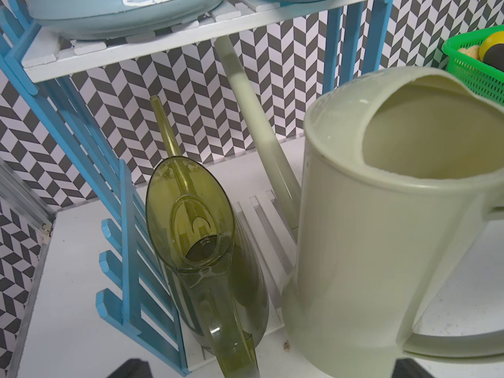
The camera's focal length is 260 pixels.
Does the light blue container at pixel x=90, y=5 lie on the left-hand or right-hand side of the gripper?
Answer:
left
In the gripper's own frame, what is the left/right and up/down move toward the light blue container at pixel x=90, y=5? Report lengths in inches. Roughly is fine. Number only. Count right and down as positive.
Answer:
-3, -5
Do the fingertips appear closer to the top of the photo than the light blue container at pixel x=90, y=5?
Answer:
no
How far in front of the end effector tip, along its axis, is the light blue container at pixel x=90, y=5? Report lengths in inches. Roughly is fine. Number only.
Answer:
4
